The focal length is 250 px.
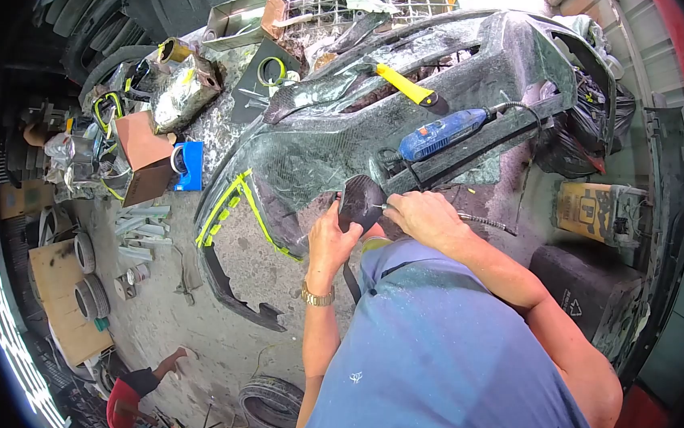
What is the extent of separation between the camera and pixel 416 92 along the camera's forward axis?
0.381m

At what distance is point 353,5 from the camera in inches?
21.06

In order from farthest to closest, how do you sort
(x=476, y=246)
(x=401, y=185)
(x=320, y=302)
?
(x=401, y=185) → (x=320, y=302) → (x=476, y=246)

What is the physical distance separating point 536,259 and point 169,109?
6.687 feet

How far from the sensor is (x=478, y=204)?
1.302 meters

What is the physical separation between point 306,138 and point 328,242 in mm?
204

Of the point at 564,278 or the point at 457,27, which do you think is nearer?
the point at 457,27

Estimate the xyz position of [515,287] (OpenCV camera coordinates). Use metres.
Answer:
(0.262, 0.115, 0.295)

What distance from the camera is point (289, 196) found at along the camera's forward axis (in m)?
0.559

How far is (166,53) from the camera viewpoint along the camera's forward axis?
60.0 cm

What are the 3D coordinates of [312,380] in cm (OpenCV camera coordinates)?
(-5.6, 29.5, 36.3)

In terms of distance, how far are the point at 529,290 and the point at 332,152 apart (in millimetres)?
424

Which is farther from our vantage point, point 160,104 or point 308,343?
point 160,104

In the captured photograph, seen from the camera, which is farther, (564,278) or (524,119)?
(564,278)

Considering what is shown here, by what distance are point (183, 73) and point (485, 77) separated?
82.7cm

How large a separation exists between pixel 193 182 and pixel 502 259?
84.2 cm

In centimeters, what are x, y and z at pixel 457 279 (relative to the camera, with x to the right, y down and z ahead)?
(18.8, 10.8, 36.2)

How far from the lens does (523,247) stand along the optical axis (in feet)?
4.220

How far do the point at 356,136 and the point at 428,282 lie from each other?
0.281 m

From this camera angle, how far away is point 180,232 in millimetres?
1741

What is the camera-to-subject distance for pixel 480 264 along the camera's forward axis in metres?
0.310

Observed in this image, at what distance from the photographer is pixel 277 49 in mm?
551

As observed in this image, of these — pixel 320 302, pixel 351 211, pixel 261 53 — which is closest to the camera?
pixel 320 302
